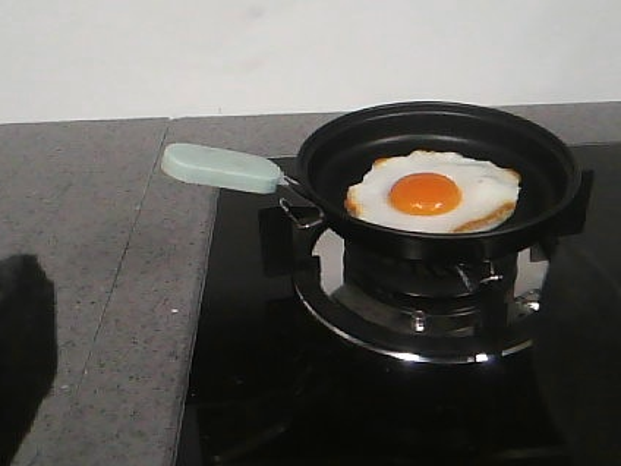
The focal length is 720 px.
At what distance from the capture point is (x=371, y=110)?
1.630ft

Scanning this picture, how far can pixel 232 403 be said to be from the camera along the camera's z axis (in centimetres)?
39.3

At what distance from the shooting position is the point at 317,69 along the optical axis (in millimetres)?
687

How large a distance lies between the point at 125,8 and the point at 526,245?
0.441 m

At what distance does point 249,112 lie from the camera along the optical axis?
28.03 inches

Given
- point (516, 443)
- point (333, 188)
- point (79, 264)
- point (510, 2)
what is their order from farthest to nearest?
point (510, 2), point (79, 264), point (333, 188), point (516, 443)

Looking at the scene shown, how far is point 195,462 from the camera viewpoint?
0.363 metres

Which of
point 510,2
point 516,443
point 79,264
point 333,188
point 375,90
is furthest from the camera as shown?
point 375,90

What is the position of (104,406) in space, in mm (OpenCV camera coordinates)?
(-109, 91, 399)

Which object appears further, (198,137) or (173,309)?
(198,137)

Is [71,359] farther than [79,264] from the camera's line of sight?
No

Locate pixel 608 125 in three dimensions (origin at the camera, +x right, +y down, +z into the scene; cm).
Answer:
(28.3, -10.2, 67.6)

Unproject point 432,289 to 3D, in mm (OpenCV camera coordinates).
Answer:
(71, 32, 422)

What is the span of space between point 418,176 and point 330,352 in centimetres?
11.6

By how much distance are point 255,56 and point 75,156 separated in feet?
0.622

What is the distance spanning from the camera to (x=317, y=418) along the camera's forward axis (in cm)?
38.2

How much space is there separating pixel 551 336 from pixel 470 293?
0.329 m

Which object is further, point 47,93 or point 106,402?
point 47,93

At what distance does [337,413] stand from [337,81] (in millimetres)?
394

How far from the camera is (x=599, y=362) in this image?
9.1 cm

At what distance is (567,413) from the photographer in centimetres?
9.8

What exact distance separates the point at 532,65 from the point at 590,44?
0.189ft

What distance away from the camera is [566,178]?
0.416m
